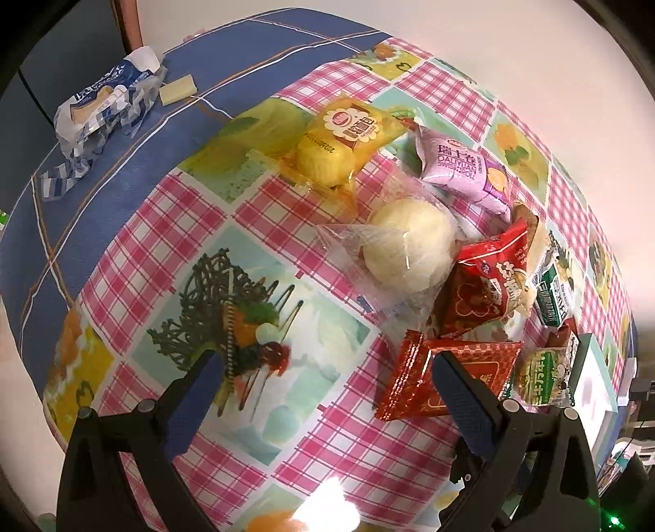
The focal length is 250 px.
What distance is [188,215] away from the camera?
151 millimetres

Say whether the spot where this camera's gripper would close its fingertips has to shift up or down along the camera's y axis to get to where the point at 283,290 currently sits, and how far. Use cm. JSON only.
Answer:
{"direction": "up", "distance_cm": 2.9}

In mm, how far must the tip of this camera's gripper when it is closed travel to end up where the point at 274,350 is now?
33

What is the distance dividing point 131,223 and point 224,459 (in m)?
0.18

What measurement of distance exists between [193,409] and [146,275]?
11.0cm

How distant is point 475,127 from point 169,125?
339mm

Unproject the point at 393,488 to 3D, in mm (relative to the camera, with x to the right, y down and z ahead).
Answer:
(48, 150, 131)

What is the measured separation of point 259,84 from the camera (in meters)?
0.19

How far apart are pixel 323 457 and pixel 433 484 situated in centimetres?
9.8

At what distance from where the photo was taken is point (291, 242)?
15.9 cm

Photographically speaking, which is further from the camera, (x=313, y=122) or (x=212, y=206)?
(x=212, y=206)

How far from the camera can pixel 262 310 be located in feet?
0.48

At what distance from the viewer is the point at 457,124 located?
22.2 cm

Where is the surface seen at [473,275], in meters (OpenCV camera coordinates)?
(0.084, -0.003, 0.126)

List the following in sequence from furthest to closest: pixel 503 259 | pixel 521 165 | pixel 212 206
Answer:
pixel 521 165, pixel 212 206, pixel 503 259

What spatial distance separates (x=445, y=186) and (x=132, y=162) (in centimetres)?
26.8

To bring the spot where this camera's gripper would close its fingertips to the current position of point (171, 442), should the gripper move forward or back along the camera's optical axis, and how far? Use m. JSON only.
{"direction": "back", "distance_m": 0.077}

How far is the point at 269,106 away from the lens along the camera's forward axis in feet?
0.61

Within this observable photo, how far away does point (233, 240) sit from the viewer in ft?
0.50

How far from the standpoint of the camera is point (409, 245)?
122 millimetres

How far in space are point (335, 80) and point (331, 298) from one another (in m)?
0.23

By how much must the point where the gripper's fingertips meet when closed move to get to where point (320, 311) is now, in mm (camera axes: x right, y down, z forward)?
(-3, -16, 22)

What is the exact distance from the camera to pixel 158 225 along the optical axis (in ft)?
0.48

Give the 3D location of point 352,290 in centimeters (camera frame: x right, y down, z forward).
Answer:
(1.7, 0.6, 15.8)

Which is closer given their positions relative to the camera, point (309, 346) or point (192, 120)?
point (309, 346)

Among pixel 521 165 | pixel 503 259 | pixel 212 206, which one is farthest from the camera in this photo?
pixel 521 165
